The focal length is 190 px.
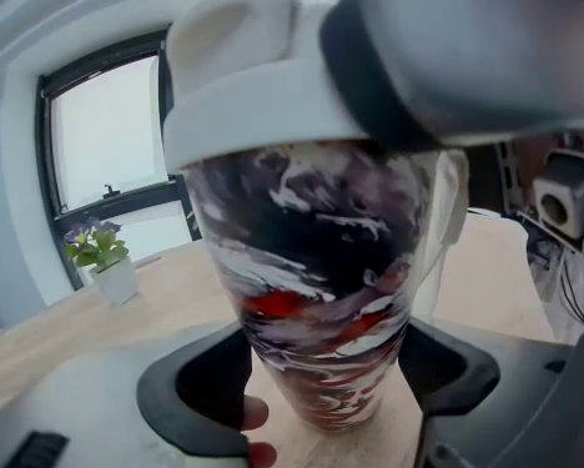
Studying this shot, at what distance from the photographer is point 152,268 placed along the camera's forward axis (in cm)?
40.0

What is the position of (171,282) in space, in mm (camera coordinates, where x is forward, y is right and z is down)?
(330, -228, 91)

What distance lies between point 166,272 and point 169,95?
887 millimetres

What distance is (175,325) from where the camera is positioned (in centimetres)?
21.9

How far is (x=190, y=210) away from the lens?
2.985 feet

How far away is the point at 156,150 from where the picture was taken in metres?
0.853

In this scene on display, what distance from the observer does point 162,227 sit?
3.151 ft

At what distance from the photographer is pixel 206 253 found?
44.2 centimetres

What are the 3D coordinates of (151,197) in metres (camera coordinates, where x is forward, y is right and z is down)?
(0.885, -0.736, -0.181)

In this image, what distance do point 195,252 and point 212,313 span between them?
26.8cm

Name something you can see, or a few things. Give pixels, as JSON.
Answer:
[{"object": "upright cup", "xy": [320, 275]}]

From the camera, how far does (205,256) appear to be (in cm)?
42.6

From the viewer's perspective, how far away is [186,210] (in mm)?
908
